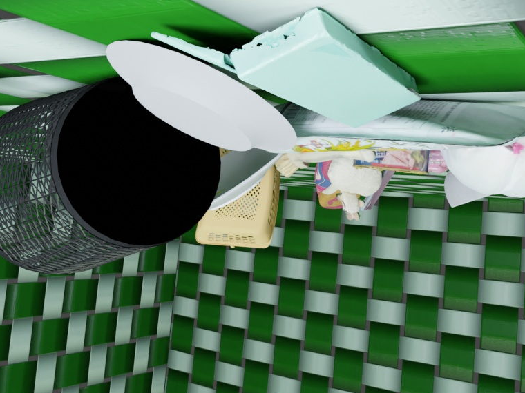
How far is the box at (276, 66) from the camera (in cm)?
46.9
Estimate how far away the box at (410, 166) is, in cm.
101.7
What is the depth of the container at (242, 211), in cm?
103.7
